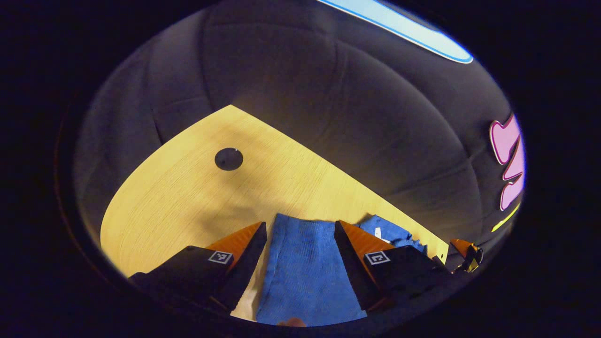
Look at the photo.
measured depth of the tabletop seen at <188, 196> (inches) ... 9
the point at <336, 279> depth (from camera) (inches) ... 9
nearest to cam (the point at <187, 172>|the point at <266, 111>) ... point at <187, 172>
the point at <268, 115> compared to the point at <369, 148>, nearer ... point at <369, 148>
the point at <320, 68> distance to camera (inches) ... 8
